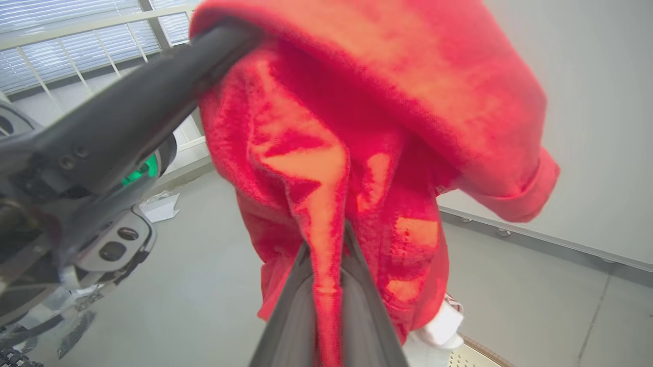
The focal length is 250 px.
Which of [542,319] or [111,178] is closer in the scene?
[111,178]

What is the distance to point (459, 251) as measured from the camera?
0.677m

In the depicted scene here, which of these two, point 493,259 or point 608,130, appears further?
point 493,259

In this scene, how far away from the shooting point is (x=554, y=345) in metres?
0.502

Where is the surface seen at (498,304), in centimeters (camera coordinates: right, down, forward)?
(41.5, 28.5, 59.2)

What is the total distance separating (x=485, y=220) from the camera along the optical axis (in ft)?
2.275

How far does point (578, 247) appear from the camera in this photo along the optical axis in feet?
1.819

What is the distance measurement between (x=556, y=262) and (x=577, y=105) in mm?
389

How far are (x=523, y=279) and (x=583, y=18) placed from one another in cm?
58.3

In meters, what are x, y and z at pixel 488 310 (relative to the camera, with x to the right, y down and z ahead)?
(0.384, 0.295, 0.583)

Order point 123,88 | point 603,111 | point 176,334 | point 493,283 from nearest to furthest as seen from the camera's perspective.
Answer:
point 123,88
point 603,111
point 176,334
point 493,283

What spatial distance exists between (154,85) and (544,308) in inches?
32.27

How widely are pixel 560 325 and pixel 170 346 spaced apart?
848 millimetres

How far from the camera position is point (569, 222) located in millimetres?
545

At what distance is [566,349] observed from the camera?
489 millimetres

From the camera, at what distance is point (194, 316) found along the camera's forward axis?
0.579m

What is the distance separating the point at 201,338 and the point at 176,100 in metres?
0.617

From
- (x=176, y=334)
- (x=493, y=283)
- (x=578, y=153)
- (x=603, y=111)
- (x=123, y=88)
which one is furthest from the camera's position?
(x=493, y=283)

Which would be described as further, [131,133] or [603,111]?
[603,111]

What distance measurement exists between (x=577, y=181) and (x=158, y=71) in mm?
715

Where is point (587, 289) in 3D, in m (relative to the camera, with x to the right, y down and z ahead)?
(0.630, 0.251, 0.575)

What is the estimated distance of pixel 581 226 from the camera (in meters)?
0.531

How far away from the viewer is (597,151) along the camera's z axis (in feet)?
1.502
